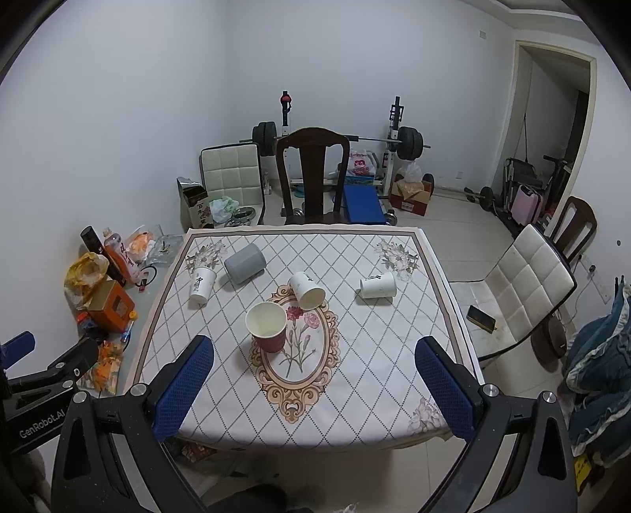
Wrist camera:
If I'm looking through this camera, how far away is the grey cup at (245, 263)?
About 0.668m.

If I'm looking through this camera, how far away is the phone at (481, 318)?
About 0.922m.

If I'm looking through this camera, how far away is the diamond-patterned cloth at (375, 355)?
About 0.545m.

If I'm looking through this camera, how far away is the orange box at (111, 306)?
About 0.517m.

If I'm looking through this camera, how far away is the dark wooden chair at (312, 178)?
About 1.360m.

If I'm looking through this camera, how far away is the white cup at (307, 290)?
About 0.600m.

